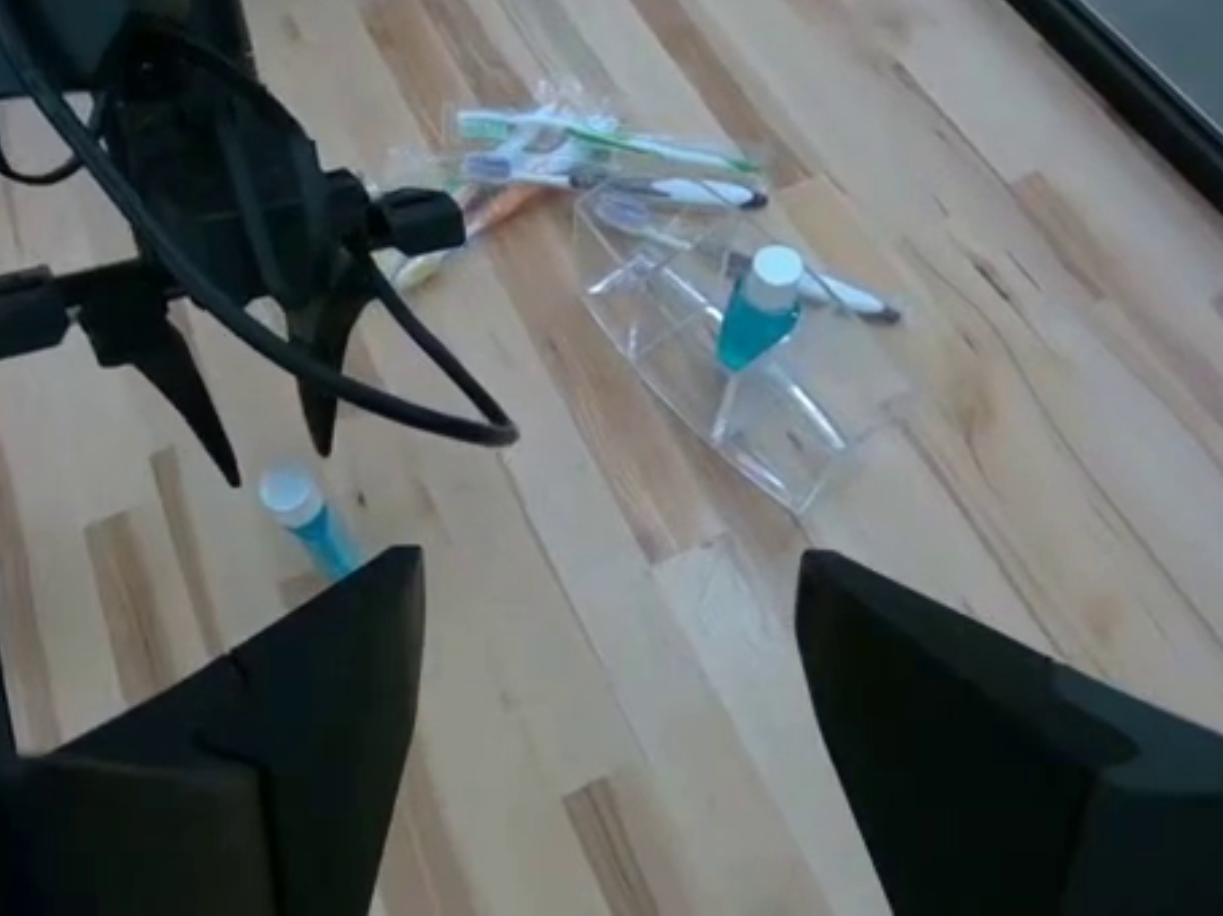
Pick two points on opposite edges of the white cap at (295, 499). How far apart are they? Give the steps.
Real span ≈ 2.9 cm
Endpoints: (267, 470), (314, 518)
Span in pixels = √((314 − 267)² + (518 − 470)²) = 67 px
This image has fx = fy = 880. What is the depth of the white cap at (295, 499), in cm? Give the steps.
Depth = focal length × real span ÷ span in pixels = 880 × 2.9 ÷ 67 = 38.1 cm
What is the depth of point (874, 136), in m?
0.551
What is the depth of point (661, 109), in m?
0.569
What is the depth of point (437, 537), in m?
0.456
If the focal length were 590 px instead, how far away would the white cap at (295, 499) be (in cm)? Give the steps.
Depth = focal length × real span ÷ span in pixels = 590 × 2.9 ÷ 67 = 25.5 cm
